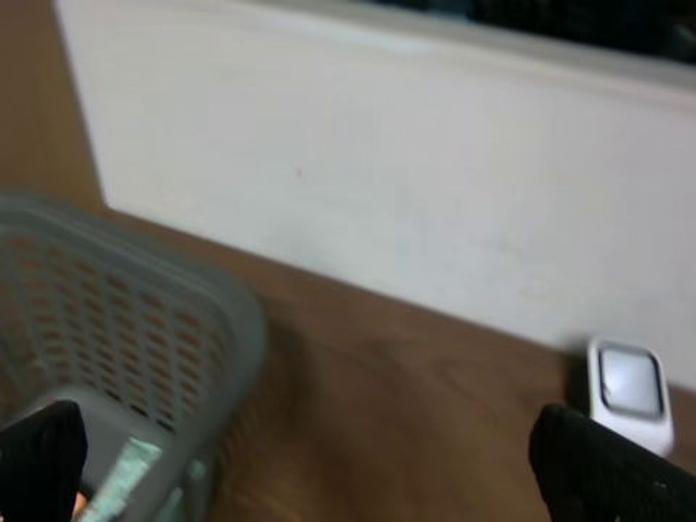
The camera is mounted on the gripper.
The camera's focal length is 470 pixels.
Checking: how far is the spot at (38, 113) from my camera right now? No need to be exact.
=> I'd say 60 cm.
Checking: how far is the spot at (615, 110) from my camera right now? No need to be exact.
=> I'd say 50 cm.
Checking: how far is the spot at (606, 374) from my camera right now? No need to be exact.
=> I'd say 59 cm.
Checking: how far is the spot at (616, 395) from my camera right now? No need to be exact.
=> I'd say 58 cm.
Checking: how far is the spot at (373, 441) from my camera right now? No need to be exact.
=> I'd say 56 cm.
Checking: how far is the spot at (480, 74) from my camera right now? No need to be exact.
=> I'd say 51 cm.
